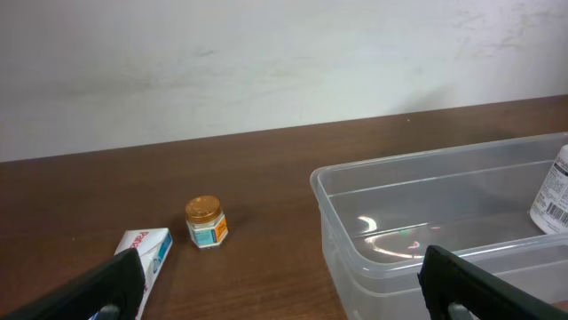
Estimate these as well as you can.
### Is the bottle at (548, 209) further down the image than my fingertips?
No.

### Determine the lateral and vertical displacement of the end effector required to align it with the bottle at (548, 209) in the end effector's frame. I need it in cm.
The gripper should go 29.6 centimeters to the right and 11.8 centimeters down.

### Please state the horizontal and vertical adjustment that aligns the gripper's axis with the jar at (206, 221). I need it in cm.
The in-plane displacement from the gripper axis to the jar at (206, 221) amounts to 8.7 centimeters to the left and 12.8 centimeters down.

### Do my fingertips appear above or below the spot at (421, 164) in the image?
The fingertips appear below the spot at (421, 164) in the image.

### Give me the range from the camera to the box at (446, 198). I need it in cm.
Its depth is about 32.9 centimeters.

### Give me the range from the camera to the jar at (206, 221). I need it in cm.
Its depth is about 31.8 centimeters.

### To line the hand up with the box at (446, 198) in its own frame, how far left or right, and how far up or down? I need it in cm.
To center the box at (446, 198) on the tool axis, the gripper moves 18.6 centimeters to the right and 11.2 centimeters down.

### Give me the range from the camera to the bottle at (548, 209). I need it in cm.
Its depth is about 32.0 centimeters.

